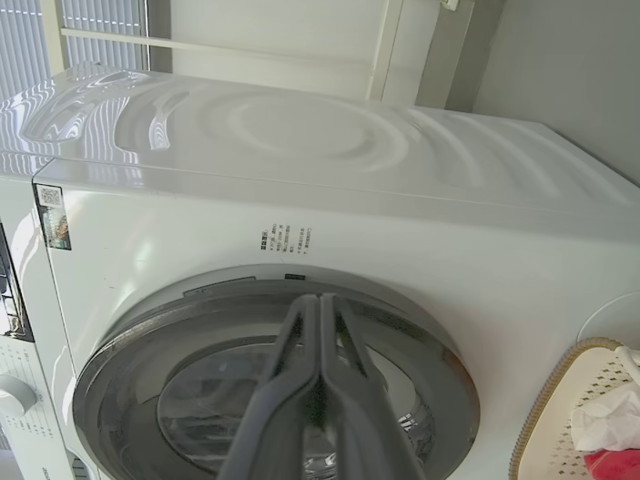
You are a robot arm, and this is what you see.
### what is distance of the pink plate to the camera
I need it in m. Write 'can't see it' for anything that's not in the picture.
can't see it

### Depth of the surface at (424, 94) from the viewer in m?
1.310

### Can the camera see the round white dial right now? Answer yes or no.
yes

### Find the distance between the surface at (599, 381) and the camera. I need it in m.
0.494

